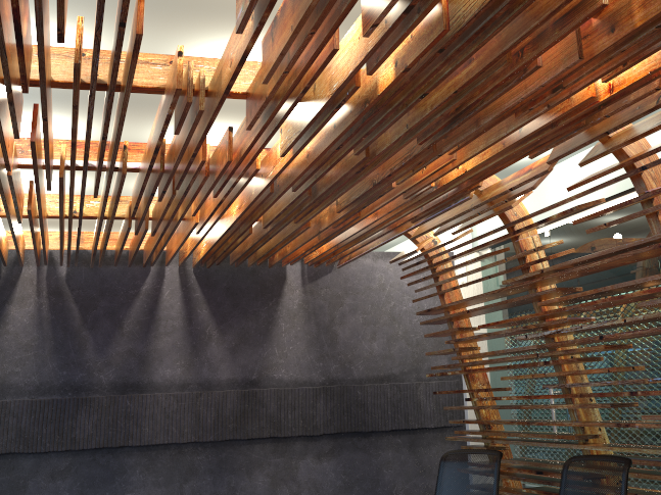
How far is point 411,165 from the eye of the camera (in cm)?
542

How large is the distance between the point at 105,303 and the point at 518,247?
4.29m

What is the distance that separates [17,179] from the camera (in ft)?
19.4

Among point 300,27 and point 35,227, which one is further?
point 35,227

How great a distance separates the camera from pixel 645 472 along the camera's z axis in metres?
5.75

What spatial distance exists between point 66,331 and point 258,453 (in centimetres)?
217

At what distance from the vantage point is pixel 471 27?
3373mm

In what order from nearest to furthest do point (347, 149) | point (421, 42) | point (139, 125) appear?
point (421, 42) < point (347, 149) < point (139, 125)

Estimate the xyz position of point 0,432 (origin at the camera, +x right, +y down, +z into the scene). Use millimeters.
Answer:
(-2907, 1581, 8638)

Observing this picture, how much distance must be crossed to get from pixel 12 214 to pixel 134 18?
145 inches

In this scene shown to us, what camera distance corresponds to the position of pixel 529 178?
5676 millimetres

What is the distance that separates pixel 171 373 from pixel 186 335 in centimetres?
37

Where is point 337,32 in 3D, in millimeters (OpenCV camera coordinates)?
(24, -853, 3509)

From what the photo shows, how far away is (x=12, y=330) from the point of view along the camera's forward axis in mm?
8798

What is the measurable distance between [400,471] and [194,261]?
2.95 metres

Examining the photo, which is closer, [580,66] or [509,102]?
[580,66]

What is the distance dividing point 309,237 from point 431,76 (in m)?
4.12

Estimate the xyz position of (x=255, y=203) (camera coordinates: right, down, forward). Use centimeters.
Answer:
(-53, -32, 650)

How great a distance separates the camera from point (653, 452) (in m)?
5.47

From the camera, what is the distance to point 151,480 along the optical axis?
8932 millimetres

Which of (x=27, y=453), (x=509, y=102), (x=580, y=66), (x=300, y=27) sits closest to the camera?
(x=300, y=27)

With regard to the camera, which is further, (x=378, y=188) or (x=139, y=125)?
(x=139, y=125)

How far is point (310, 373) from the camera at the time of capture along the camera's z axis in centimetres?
947
